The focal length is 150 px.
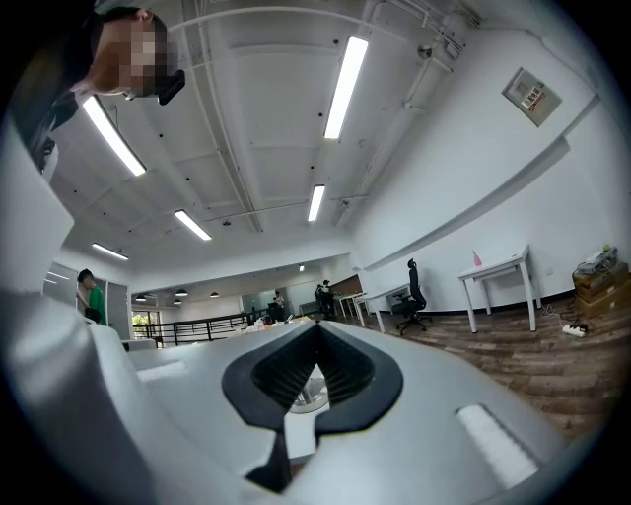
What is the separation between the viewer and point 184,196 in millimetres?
2529

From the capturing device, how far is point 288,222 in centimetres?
455.3

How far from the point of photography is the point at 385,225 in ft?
10.486

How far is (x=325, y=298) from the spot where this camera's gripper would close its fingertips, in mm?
5625

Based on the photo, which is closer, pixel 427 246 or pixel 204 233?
pixel 427 246

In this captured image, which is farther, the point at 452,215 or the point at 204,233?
the point at 204,233

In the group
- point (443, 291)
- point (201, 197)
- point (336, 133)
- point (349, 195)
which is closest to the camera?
point (336, 133)

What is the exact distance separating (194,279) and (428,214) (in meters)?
6.029

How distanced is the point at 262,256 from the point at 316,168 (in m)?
2.953

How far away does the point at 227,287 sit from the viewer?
187.26 inches

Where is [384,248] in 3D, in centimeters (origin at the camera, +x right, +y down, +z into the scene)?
(158.2, -2.4, 342.6)

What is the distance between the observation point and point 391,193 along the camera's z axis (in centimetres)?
277.7

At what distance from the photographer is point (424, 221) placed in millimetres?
2206

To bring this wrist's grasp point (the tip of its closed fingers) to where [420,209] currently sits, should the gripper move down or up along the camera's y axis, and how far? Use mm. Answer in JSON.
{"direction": "up", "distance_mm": 737}

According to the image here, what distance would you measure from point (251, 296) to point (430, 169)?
5.837m

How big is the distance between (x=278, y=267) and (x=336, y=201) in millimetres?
2583

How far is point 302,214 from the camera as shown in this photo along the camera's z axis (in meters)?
4.292

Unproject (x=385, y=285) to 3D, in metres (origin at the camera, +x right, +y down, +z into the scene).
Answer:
(1.787, 0.991, 3.747)

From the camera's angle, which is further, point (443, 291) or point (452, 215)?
point (443, 291)

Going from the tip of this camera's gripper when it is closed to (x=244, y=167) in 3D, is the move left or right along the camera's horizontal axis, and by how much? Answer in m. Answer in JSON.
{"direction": "left", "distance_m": 1.333}

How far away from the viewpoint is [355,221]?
175.27 inches

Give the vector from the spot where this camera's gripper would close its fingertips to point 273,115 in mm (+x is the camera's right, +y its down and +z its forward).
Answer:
(-651, -1980, 1548)

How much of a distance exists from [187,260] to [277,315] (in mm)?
3342

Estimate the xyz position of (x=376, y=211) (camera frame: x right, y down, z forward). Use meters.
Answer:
(1.392, -0.916, 3.414)

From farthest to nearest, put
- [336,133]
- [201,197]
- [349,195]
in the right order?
[349,195] > [201,197] > [336,133]

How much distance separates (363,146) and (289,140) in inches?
53.60

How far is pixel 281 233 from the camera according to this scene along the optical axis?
4654 millimetres
